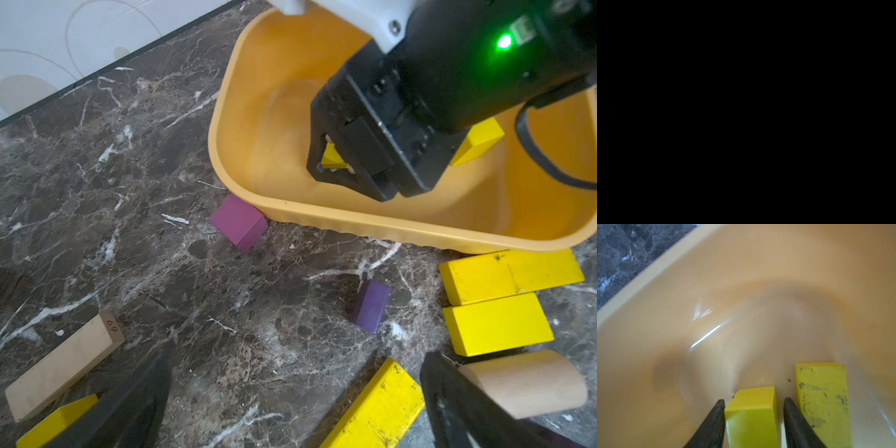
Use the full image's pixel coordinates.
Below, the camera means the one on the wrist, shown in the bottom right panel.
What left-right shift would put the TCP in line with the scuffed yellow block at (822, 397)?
4.3 cm to the right.
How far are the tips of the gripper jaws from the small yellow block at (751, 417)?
Approximately 1.9 cm.
